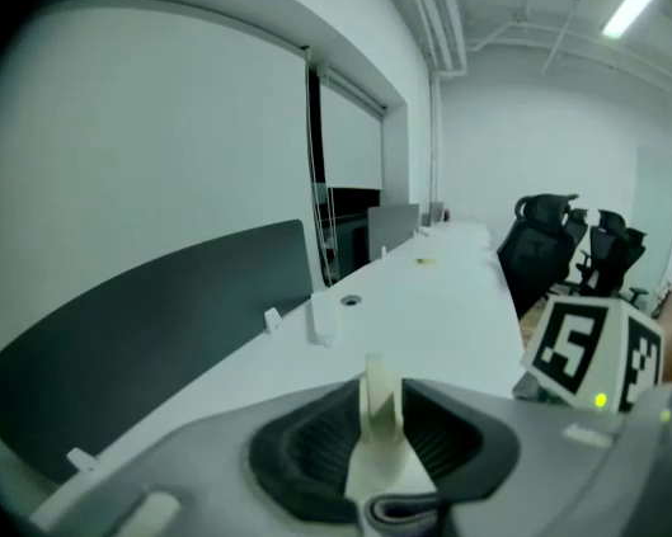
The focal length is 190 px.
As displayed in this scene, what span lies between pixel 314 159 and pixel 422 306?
2.697 ft

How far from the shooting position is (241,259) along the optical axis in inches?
16.21

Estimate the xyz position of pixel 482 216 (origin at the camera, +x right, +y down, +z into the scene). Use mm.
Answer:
(1975, -779, 2161)

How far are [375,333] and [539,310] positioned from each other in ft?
7.972

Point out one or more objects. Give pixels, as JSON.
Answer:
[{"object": "dark panel", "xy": [122, 333]}]

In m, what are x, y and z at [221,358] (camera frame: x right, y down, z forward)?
(-0.268, 0.197, 0.392)

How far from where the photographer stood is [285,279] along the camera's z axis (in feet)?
1.693

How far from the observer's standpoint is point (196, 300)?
1.117 feet

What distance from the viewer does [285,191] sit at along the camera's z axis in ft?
2.389

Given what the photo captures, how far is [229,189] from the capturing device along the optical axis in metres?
0.558

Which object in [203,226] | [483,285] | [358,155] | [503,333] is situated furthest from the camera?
[358,155]

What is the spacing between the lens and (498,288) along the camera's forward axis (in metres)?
0.553

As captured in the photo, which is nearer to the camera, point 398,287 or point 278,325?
point 278,325

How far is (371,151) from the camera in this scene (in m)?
1.313

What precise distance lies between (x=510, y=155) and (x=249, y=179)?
297.0 centimetres

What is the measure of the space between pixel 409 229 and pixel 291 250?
1052mm

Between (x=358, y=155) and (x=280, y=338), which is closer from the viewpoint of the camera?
(x=280, y=338)

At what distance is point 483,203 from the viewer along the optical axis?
83.00 inches
